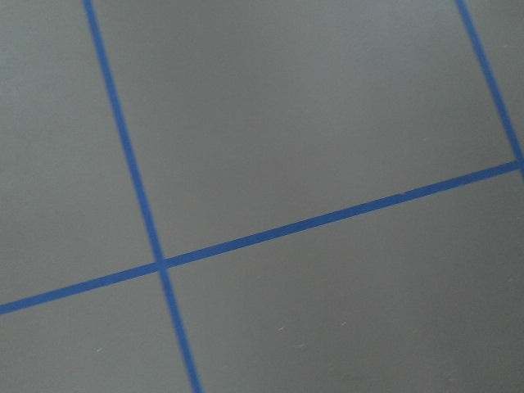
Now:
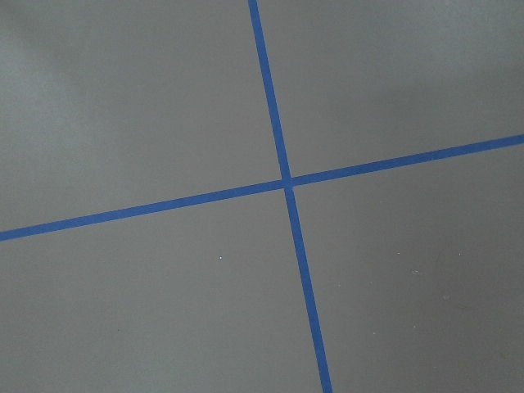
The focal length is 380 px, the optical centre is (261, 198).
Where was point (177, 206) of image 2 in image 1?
[47, 300]
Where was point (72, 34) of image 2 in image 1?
out of view
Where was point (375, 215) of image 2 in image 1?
[254, 291]
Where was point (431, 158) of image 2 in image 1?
[308, 225]
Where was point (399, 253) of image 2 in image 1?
[281, 328]
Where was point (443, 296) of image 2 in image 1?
[329, 368]
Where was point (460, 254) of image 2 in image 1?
[343, 323]
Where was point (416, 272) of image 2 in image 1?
[300, 346]
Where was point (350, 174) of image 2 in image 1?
[225, 250]
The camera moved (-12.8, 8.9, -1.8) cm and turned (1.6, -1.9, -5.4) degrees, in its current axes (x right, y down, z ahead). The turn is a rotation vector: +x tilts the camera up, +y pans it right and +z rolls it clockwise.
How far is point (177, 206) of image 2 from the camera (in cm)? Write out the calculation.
In image 1: (47, 300)
Lens distortion: small
With the camera's turn undone = (47, 300) rotated by (-1.6, 1.9, 5.4) degrees = (53, 290)
Parallax in x = 53 - 177 = -124 px
Pixels from centre = 53 - 261 = -208 px
Depth = (focal length · move right - pixels from centre · move ahead) / parallax = (380 · (-12.8) - (-208) · (-1.8)) / (-124) = (-4864 - 374.4) / (-124) = -5238.4 / (-124) = 42.2 cm
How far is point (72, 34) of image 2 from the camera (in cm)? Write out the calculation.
In image 1: out of view, so can't triangulate
Depth by eye ≈ 44.4 cm
